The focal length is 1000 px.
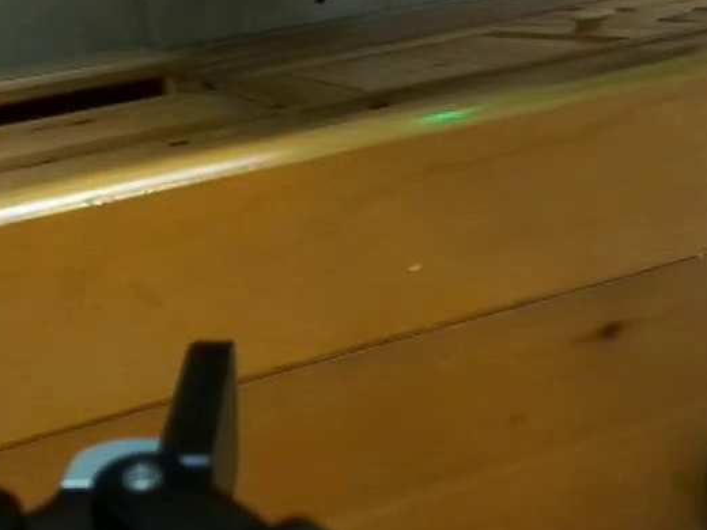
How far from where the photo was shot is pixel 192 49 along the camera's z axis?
1193 millimetres

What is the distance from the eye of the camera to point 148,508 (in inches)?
4.29

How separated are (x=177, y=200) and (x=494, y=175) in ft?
0.423

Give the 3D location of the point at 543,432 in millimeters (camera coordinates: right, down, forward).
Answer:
(84, 74, 446)

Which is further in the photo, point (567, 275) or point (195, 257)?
point (567, 275)

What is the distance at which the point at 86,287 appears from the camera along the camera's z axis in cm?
35.6

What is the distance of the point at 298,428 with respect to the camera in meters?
0.402

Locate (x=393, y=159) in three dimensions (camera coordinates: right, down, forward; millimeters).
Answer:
(15, -41, 386)

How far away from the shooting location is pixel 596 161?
0.420m

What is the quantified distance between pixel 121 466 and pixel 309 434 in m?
0.294

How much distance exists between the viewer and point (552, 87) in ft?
1.337

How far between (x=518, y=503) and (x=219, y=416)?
0.343 metres

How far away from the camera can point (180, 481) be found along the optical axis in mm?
115

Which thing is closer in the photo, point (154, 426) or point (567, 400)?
point (154, 426)

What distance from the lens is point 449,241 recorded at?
0.405 meters

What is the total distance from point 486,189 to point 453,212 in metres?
0.016

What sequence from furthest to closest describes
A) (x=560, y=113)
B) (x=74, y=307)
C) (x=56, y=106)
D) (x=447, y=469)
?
1. (x=56, y=106)
2. (x=447, y=469)
3. (x=560, y=113)
4. (x=74, y=307)

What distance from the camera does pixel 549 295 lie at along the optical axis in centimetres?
43.0

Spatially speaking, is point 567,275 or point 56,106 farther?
point 56,106

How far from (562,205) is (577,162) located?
19 mm

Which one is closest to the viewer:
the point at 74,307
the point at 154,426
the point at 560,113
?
the point at 74,307

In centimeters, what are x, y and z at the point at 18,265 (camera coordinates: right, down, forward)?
(-11.7, 0.0, 34.5)

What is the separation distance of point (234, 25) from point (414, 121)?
916 millimetres
